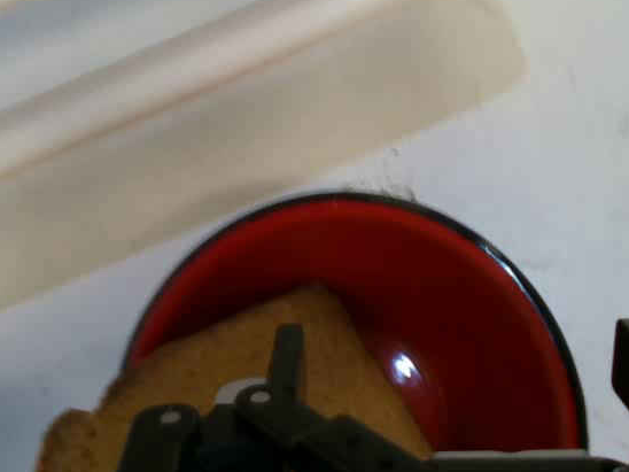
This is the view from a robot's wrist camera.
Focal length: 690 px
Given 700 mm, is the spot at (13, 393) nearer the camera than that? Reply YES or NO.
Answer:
YES.
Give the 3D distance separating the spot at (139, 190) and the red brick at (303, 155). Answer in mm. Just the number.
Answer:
Not in the image.
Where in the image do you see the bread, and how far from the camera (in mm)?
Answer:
(191, 381), 225 mm
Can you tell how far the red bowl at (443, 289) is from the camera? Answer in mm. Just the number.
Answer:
270
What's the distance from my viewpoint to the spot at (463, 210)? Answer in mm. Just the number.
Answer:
302
